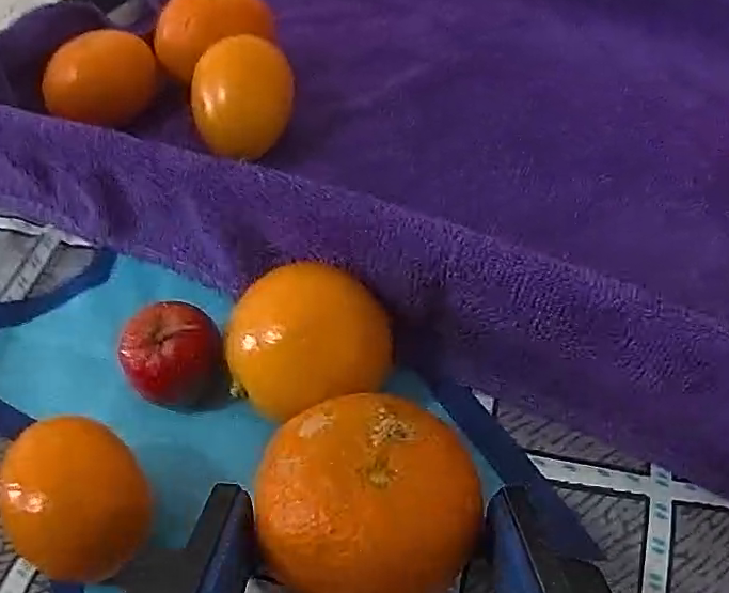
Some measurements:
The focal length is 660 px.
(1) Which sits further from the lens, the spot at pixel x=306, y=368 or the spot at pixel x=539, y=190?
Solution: spot at pixel x=539, y=190
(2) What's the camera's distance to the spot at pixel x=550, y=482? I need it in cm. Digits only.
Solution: 13.1
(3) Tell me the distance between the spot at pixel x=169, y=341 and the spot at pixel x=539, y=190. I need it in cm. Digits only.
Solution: 11.1
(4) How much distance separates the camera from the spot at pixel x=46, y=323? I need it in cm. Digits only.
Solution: 16.1
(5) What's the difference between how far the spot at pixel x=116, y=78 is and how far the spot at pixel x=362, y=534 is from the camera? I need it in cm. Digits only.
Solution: 9.8
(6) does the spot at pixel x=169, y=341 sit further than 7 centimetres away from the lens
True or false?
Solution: true
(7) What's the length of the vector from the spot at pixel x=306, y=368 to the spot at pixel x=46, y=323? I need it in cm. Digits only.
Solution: 8.1
